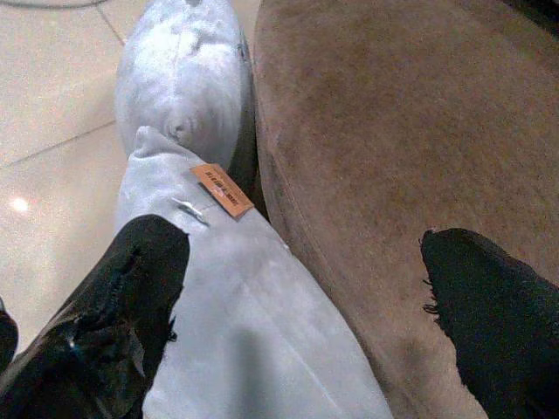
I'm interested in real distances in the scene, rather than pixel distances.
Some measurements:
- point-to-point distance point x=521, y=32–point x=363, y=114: 13 centimetres
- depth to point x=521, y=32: 24 centimetres
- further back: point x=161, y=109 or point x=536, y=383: point x=161, y=109
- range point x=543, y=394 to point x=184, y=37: 32 centimetres
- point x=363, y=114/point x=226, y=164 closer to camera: point x=363, y=114
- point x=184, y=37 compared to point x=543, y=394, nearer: point x=543, y=394
